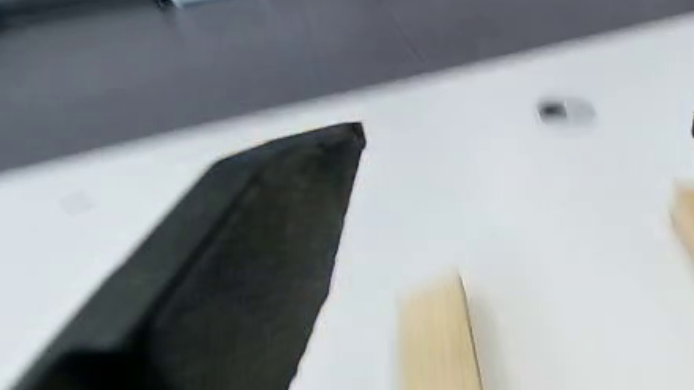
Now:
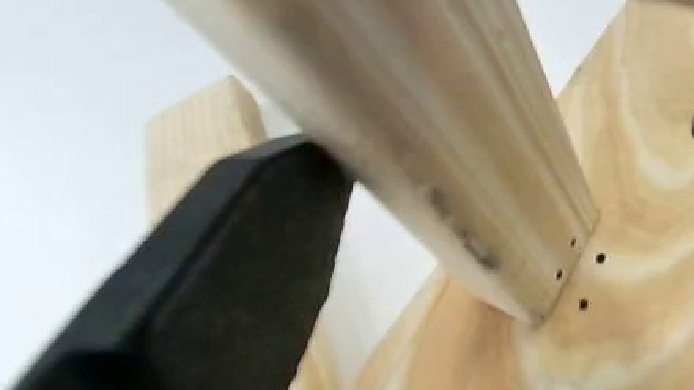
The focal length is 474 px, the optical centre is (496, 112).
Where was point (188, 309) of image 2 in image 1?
on the gripper
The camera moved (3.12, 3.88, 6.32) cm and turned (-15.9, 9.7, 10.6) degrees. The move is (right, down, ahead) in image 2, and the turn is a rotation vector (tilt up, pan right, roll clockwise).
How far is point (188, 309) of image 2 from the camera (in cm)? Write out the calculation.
Same point in image 1: it moves with the camera, so can't triangulate
Depth ≈ 5.4 cm
